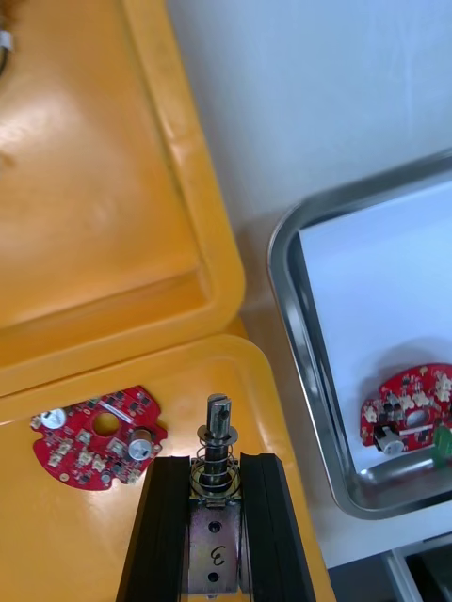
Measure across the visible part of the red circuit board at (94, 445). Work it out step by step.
Physical size ≈ 8.8 cm
Opposite edges: (40, 461), (160, 427)
Size in the image = √((160 − 40)² + (461 − 427)²) = 125 px
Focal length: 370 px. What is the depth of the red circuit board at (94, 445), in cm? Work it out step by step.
Depth = focal length × physical size / size in the image = 370 × 8.8 / 125 = 26.0 cm
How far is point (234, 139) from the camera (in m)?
0.227
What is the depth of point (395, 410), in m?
0.276
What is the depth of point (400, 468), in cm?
30.1
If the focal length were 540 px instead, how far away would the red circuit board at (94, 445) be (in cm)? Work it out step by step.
Depth = focal length × physical size / size in the image = 540 × 8.8 / 125 = 38.0 cm
